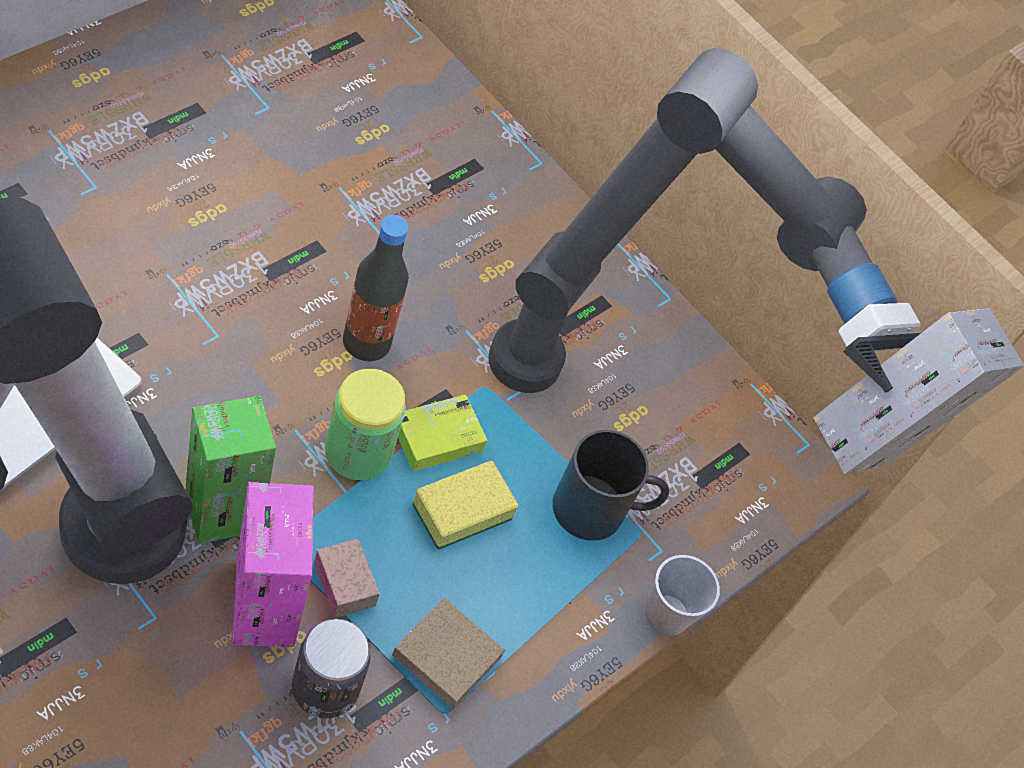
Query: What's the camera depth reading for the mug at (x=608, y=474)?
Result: about 1.93 m
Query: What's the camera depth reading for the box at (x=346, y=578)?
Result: about 1.77 m
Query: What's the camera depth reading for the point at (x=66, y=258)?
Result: about 1.32 m
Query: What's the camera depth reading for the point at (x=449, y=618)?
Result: about 1.79 m
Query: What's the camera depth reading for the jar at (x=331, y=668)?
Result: about 1.64 m
